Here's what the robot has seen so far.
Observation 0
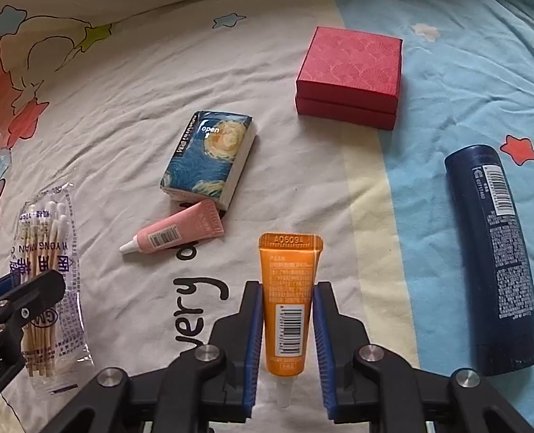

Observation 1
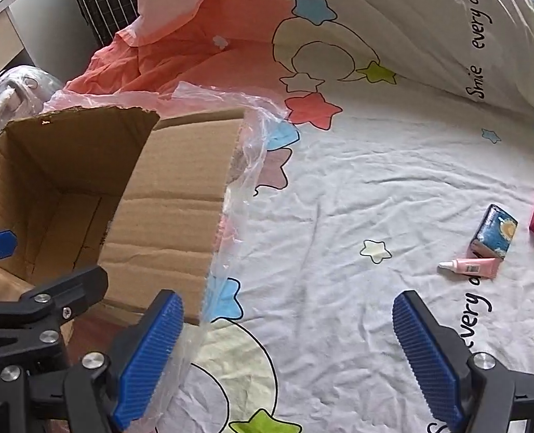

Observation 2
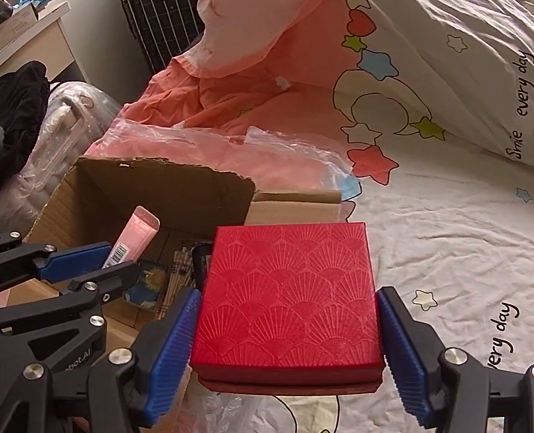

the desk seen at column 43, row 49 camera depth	52.2 centimetres
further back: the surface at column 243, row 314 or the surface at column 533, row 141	the surface at column 533, row 141
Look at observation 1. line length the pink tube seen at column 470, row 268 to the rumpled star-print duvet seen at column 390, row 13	36.9 centimetres
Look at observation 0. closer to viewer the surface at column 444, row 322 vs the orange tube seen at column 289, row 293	the orange tube seen at column 289, row 293
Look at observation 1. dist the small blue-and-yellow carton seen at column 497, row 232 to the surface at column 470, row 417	32.4 centimetres
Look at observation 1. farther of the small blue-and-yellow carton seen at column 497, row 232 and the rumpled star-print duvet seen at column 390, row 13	the rumpled star-print duvet
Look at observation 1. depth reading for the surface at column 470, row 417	5.4 centimetres
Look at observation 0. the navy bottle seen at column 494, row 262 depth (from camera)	13.6 centimetres
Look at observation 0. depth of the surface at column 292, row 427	14.9 centimetres
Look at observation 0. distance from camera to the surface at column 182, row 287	19.2 centimetres
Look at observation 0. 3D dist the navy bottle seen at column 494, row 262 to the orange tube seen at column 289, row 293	11.3 centimetres
